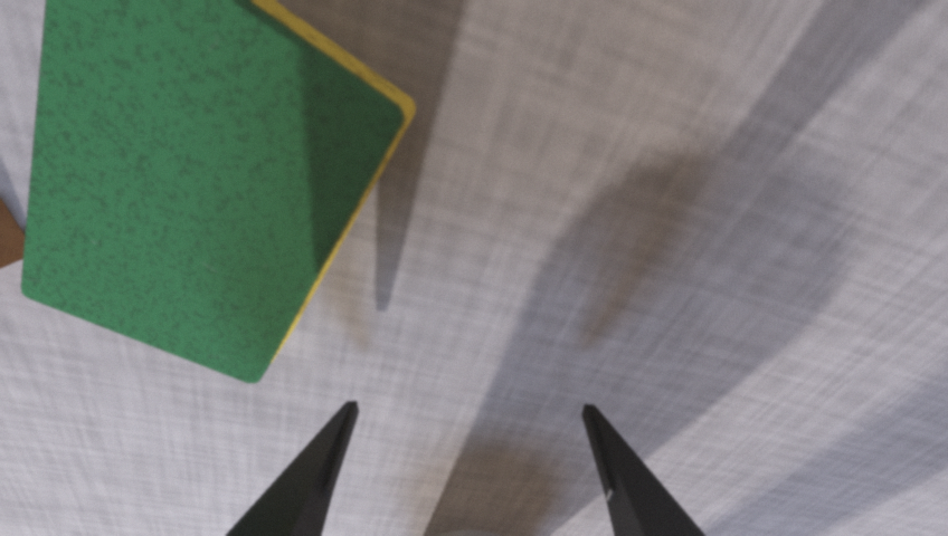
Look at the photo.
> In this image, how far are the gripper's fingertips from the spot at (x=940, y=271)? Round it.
6 inches
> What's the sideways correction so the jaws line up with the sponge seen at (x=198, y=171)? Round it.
left by 2 inches
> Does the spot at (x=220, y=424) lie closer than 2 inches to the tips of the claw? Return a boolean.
false
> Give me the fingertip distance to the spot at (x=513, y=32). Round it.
4 inches
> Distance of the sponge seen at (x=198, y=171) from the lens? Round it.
3 inches
